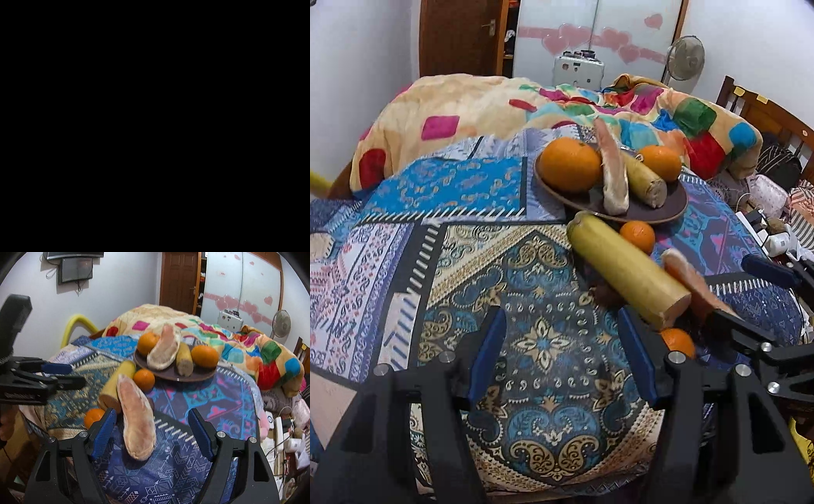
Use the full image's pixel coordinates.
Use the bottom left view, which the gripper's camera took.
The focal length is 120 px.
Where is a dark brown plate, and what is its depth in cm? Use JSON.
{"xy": [193, 376], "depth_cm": 22.8}
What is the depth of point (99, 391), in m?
0.200
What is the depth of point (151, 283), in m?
1.970
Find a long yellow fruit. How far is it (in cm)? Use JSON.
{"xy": [114, 383], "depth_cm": 15.5}
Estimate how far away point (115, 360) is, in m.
0.285
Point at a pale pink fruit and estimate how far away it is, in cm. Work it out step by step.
Pixel: (164, 351)
Endpoints: (156, 343), (176, 354)
Span in pixels = √((176 − 156)² + (354 − 343)²) = 23 px
Actual span ≈ 4.9 cm
Depth = focal length × actual span ÷ span in pixels = 120 × 4.9 ÷ 23 = 25.6 cm
